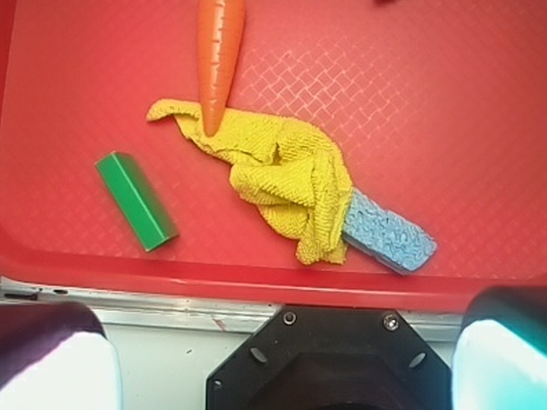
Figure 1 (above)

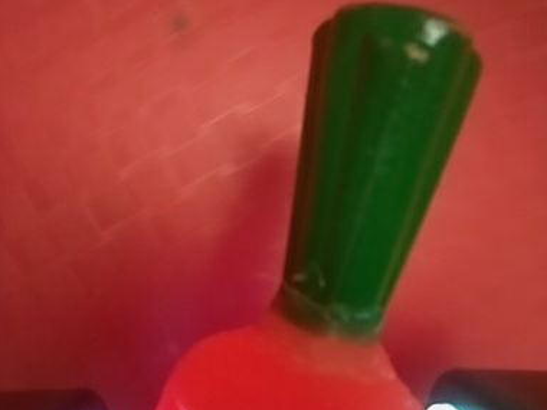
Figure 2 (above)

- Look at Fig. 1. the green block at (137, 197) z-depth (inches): 10.2
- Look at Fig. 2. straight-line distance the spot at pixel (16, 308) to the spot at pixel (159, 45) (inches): 2.2
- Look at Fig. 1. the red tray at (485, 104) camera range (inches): 11.2
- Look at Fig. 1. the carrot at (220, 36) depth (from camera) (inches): 10.4
